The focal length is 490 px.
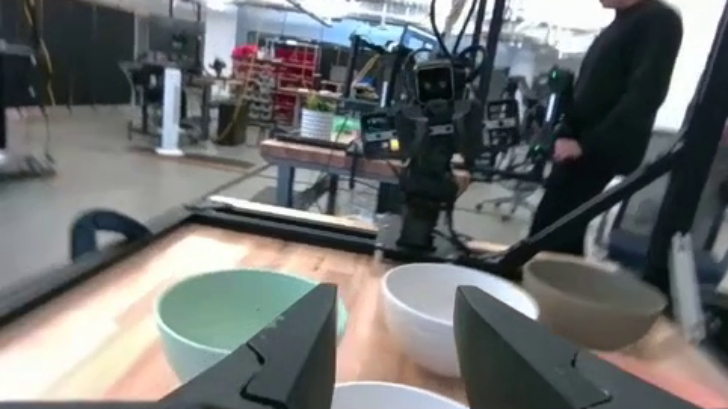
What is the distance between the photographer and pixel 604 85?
1.513m

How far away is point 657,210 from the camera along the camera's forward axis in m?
0.757

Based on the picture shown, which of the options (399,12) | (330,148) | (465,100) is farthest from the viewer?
(399,12)

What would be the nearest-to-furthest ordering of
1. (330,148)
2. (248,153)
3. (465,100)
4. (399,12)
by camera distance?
1. (465,100)
2. (330,148)
3. (399,12)
4. (248,153)

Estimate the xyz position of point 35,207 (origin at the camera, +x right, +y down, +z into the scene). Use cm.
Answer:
(-226.4, 2.1, 332.3)

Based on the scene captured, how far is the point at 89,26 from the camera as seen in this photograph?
15.732 ft

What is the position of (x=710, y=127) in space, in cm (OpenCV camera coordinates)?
(47.1, -10.4, 66.7)

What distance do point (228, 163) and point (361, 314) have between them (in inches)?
193.63

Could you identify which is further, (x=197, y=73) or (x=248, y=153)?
(x=248, y=153)

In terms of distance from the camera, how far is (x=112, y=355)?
16.45 inches

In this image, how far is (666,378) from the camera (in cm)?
51.7

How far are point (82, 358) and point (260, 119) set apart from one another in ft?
16.602

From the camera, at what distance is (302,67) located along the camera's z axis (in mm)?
5006

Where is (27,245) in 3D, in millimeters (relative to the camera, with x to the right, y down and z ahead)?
(-1922, 233, 2747)

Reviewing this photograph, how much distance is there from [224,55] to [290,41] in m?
0.743

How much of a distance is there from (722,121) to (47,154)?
5173 mm

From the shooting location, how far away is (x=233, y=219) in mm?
793

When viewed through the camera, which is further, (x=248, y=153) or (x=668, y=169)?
(x=248, y=153)

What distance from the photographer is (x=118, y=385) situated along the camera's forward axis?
1.243 ft

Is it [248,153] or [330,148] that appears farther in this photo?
[248,153]

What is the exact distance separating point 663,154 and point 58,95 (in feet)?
16.935

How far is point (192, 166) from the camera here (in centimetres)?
505.3

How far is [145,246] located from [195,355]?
1.293 feet
